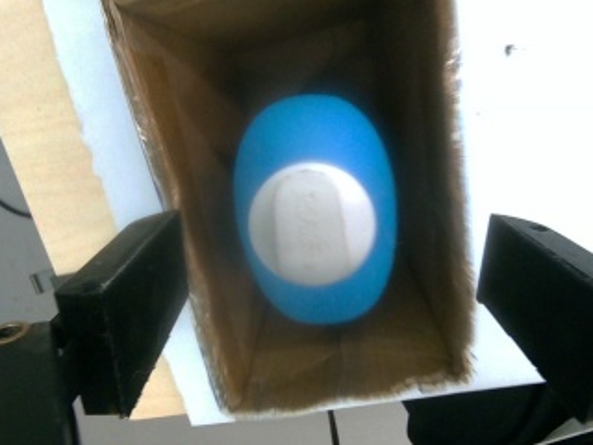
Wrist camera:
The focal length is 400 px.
- the point at (123,212) distance to camera: 32.1 cm
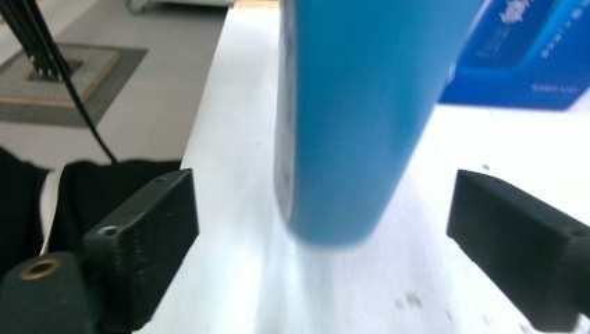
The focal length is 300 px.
- the point at (585,173) distance to camera: 26.2 cm
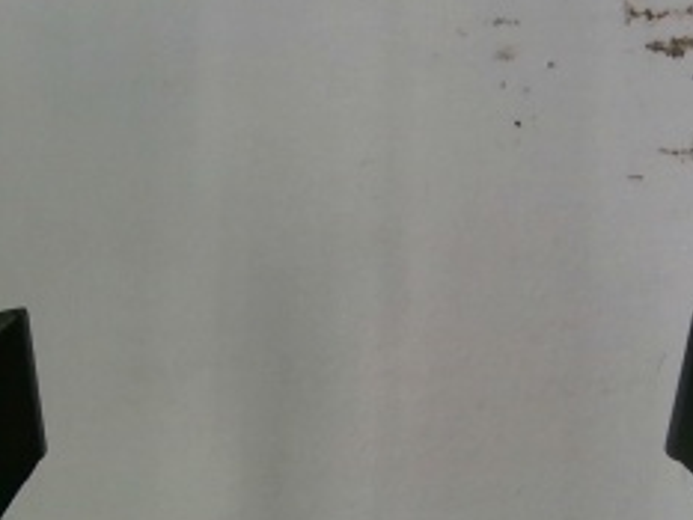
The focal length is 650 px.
- the point at (66,81) distance to camera: 19.7 cm
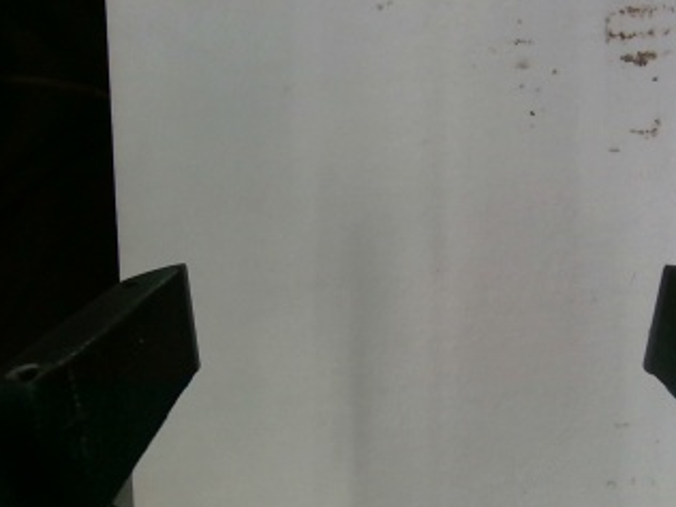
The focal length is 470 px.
- the point at (101,219) distance to camera: 29.8 cm
